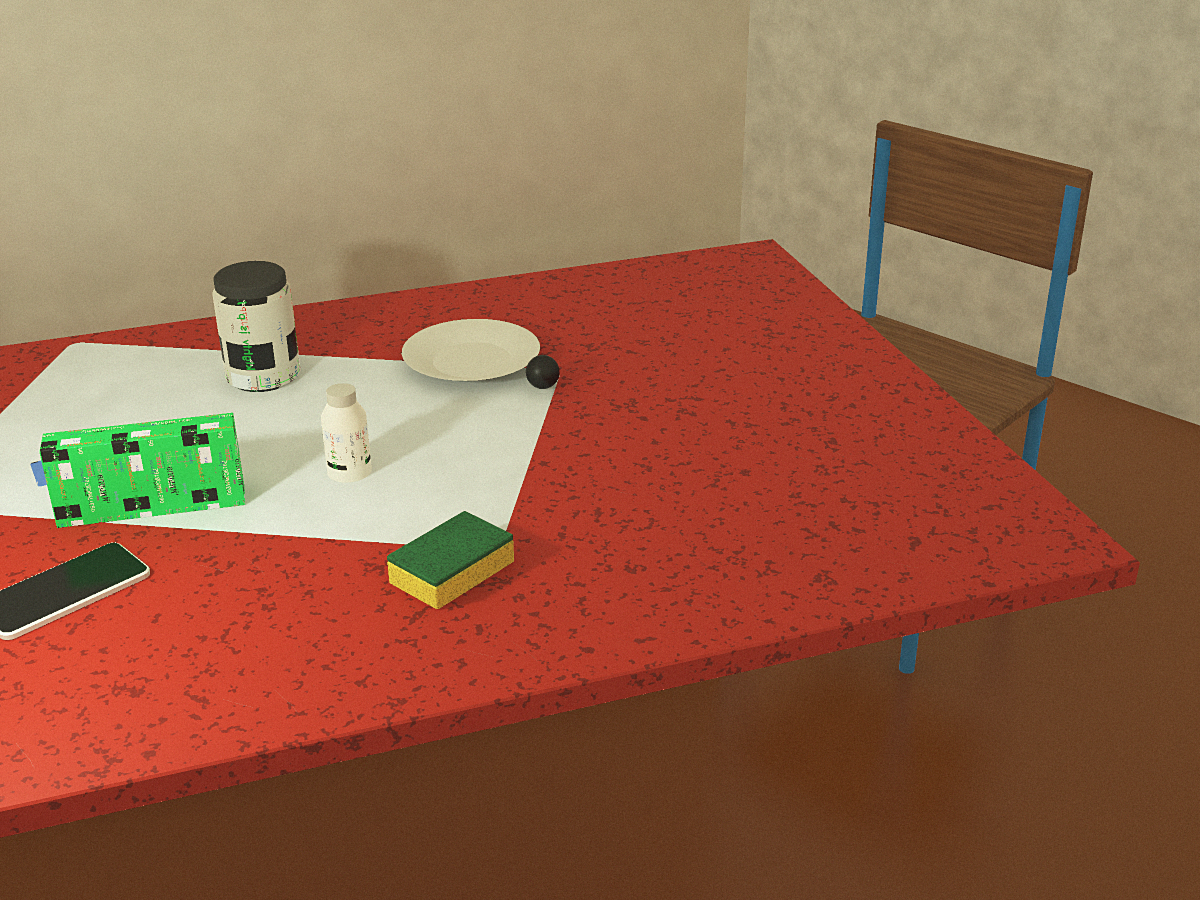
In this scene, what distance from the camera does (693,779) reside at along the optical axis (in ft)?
8.043

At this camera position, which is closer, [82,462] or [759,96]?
[82,462]

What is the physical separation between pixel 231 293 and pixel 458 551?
0.482 metres

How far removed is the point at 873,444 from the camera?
5.289 ft

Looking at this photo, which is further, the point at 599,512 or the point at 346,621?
the point at 599,512

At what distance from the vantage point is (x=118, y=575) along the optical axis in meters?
1.395

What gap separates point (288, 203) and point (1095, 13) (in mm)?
2061

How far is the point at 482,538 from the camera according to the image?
140.1 cm

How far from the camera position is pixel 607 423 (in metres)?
1.657

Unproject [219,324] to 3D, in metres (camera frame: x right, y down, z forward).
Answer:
(-0.438, -0.144, 1.695)

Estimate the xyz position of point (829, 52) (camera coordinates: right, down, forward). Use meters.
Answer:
(0.586, -1.016, 3.766)

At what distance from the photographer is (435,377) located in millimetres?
1715

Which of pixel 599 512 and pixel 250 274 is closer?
pixel 599 512

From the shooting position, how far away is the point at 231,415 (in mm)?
1493

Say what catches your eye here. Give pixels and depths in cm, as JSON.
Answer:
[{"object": "box", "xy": [143, 469], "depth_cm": 146.8}, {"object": "ball", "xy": [542, 371], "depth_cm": 170.2}]

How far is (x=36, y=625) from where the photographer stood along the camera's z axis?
1.334 meters

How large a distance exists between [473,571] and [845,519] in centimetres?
38.3

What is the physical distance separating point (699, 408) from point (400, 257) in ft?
2.038
